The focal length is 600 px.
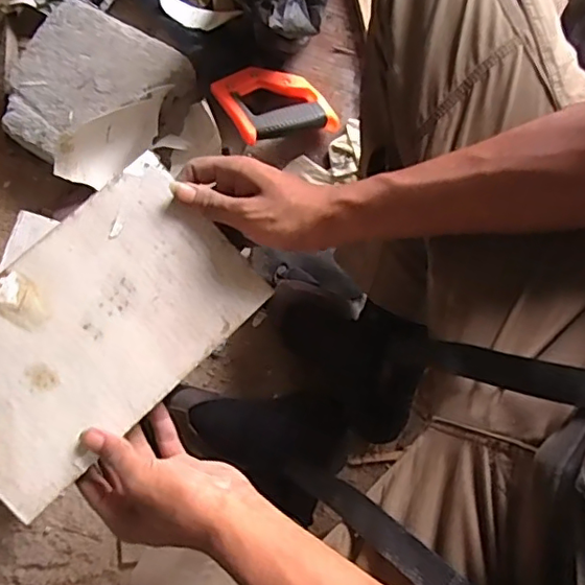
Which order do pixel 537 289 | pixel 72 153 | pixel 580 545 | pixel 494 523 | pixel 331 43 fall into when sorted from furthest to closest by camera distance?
pixel 331 43, pixel 72 153, pixel 537 289, pixel 494 523, pixel 580 545

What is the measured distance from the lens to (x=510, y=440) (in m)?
0.398

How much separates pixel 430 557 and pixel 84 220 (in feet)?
1.090

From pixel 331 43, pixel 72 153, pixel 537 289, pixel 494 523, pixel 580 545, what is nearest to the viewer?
pixel 580 545

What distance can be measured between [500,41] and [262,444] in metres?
0.448

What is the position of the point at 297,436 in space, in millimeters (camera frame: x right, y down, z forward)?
(4, 153, 656)

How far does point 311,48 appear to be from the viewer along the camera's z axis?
0.778 m

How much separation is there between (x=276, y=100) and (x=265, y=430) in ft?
1.347

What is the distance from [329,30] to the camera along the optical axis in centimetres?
78.4

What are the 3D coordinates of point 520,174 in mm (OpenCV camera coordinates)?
(153, -80, 411)

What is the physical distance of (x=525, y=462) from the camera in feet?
1.295

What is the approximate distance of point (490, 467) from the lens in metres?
0.403

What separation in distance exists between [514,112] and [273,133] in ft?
1.049

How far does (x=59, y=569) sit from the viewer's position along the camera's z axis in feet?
2.275

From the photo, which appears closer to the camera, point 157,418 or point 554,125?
point 554,125

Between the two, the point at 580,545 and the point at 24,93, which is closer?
the point at 580,545

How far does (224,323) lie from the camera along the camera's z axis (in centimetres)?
46.4

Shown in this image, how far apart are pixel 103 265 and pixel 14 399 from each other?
0.116 meters

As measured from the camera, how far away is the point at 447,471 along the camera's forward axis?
0.418 metres

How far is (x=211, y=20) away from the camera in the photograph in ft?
2.503

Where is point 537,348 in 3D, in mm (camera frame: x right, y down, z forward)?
(165, 37, 421)

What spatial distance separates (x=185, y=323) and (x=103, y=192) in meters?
0.118

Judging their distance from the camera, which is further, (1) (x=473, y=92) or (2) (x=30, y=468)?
(1) (x=473, y=92)
